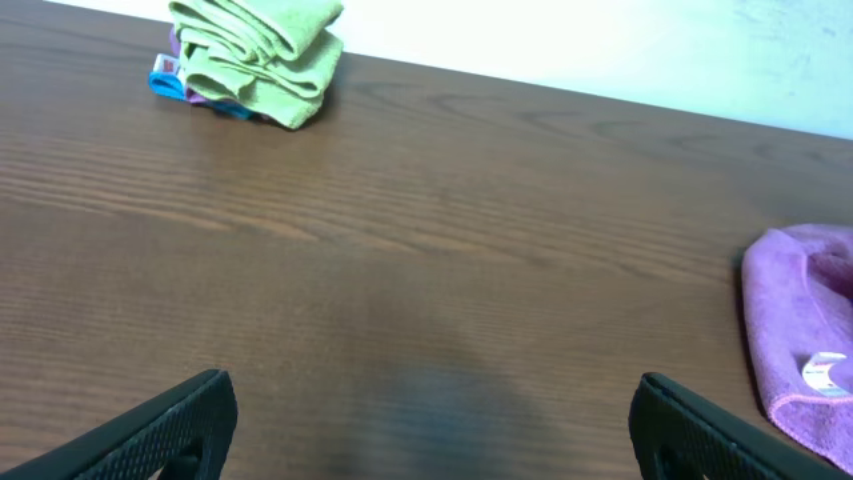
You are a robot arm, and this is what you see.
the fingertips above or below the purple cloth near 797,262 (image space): Below.
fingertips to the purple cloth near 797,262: 41.1cm.
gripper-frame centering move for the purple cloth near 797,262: 31.2cm right, 10.4cm down.
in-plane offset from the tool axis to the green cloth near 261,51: 14.2cm left, 5.6cm up.
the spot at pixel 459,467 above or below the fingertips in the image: Below.
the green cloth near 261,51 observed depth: 36.2cm.
